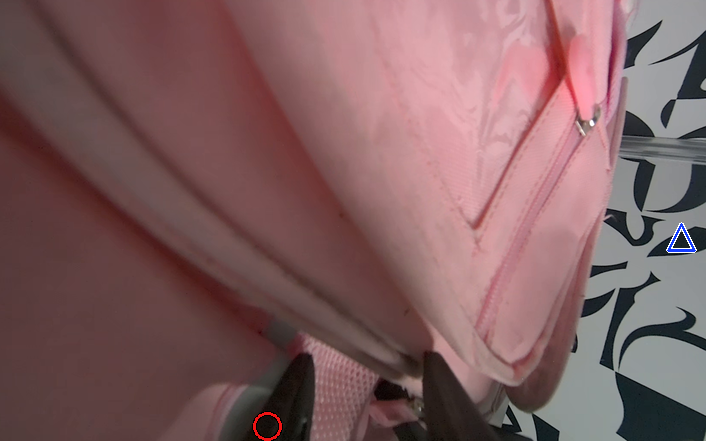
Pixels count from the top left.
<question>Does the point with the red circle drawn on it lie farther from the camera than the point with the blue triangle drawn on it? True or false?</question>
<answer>false</answer>
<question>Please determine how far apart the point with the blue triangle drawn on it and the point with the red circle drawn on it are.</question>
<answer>88.2 cm</answer>
